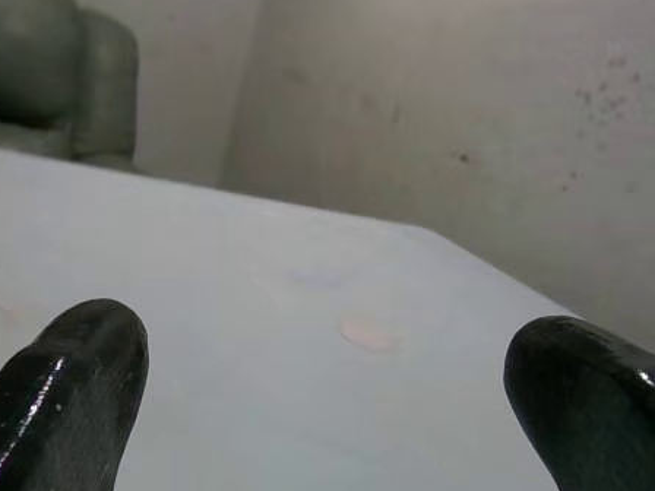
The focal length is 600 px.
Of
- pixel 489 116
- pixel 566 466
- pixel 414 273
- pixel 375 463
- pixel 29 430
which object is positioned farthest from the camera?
pixel 489 116

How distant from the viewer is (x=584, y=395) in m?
0.08

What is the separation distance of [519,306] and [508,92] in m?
0.40

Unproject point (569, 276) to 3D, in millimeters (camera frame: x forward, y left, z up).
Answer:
(901, -358, -47)

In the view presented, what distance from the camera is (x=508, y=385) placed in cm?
10.4

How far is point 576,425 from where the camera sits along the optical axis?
0.276 feet

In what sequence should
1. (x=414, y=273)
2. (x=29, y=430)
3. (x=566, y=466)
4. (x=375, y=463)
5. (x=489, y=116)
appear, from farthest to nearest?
(x=489, y=116)
(x=414, y=273)
(x=375, y=463)
(x=566, y=466)
(x=29, y=430)

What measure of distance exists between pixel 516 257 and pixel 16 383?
95.1cm

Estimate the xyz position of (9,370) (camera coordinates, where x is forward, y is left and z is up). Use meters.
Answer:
(0.069, 0.039, -0.015)

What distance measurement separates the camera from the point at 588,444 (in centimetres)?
8.1

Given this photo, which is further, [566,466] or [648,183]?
[648,183]

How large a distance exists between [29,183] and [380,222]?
0.49 meters

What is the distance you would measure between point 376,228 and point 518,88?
35.0 cm

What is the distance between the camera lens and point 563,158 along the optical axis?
3.021 feet

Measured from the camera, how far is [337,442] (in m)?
0.34

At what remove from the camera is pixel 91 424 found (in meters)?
0.07

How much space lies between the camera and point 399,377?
0.45m

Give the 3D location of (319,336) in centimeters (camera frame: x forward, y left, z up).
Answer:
(46.8, 0.7, -7.2)

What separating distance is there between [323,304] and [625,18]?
0.67 meters

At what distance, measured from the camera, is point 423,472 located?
0.34 meters

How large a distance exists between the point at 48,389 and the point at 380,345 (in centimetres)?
43.5

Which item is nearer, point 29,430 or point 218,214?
point 29,430
